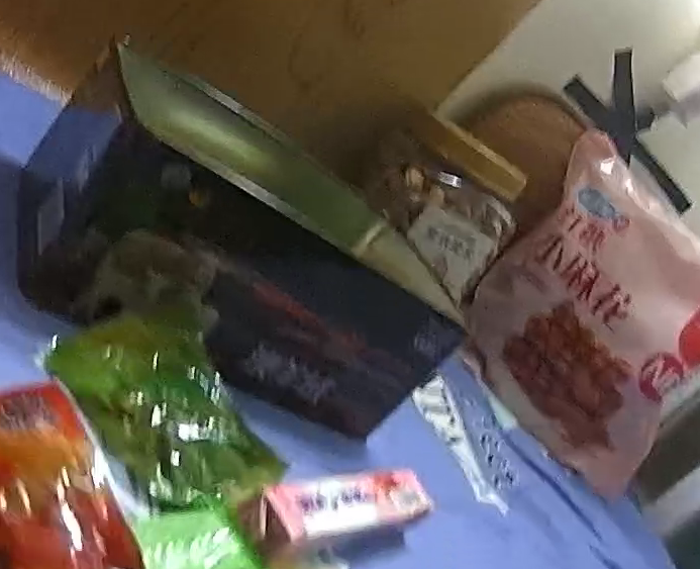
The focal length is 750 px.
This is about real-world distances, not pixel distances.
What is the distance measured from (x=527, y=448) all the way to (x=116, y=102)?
40.0cm

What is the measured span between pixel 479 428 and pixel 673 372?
19.0cm

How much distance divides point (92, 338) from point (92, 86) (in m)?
0.121

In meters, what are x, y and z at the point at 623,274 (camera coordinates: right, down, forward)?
(0.217, -0.014, 0.572)

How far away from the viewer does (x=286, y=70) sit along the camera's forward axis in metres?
0.507

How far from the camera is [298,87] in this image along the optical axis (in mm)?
519

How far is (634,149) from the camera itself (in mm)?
642

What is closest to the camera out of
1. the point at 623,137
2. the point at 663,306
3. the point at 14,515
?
the point at 14,515

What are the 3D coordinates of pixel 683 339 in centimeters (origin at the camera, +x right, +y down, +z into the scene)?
(27.1, 3.5, 56.9)

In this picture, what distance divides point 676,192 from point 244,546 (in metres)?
0.616

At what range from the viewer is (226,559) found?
0.700 ft

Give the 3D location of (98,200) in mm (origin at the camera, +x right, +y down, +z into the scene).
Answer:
(-89, -32, 258)

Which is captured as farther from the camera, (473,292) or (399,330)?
(473,292)

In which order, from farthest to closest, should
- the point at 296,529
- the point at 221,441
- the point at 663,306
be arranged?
the point at 663,306
the point at 221,441
the point at 296,529

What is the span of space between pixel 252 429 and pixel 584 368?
349 mm

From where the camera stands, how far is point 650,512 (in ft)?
2.335

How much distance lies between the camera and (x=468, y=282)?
52.7 centimetres

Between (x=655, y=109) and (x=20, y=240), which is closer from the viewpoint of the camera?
(x=20, y=240)

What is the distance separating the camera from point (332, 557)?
0.934 ft

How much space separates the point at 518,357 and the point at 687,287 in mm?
154

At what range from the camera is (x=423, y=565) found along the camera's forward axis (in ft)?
1.079

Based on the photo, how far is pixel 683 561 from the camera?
678 mm

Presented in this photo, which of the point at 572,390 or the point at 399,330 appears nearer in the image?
the point at 399,330
